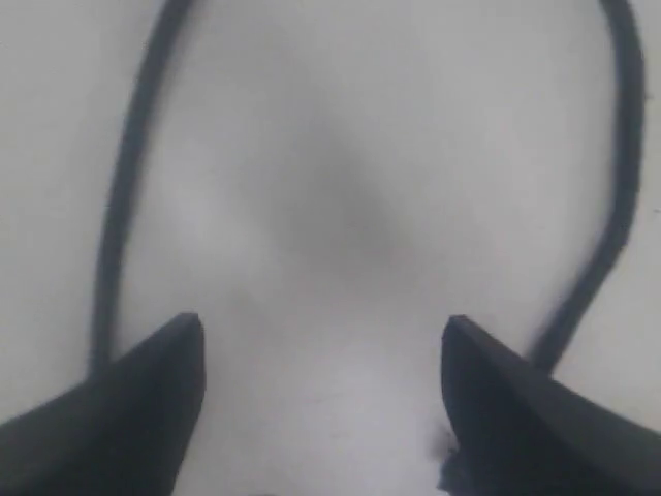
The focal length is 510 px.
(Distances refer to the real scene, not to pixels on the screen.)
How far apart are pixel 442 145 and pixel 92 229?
111 mm

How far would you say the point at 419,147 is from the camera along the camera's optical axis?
0.159 meters

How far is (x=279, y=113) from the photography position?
0.512ft

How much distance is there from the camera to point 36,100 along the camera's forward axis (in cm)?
15.4

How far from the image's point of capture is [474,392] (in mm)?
99

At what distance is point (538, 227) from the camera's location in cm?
16.3

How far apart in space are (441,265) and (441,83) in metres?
0.057

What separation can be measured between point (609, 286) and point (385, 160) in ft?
0.276

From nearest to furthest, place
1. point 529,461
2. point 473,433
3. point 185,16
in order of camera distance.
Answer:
point 529,461
point 473,433
point 185,16

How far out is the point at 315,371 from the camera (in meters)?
0.164

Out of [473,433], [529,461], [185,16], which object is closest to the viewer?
[529,461]

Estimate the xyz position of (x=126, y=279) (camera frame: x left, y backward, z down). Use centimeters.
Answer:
(6.2, -15.8, 1.7)

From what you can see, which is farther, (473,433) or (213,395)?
(213,395)

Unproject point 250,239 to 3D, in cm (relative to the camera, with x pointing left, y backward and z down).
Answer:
(2.4, -15.9, 0.4)

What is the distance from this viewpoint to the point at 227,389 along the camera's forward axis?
0.163 metres

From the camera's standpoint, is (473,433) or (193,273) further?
(193,273)

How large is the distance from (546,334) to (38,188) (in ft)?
0.544

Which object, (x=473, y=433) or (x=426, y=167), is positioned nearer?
(x=473, y=433)

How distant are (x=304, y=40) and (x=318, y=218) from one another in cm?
5.4

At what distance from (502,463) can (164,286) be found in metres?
0.110

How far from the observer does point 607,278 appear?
16.6cm

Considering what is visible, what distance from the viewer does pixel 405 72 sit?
0.157m

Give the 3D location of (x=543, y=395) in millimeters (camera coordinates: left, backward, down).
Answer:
(-34, -82, 27)
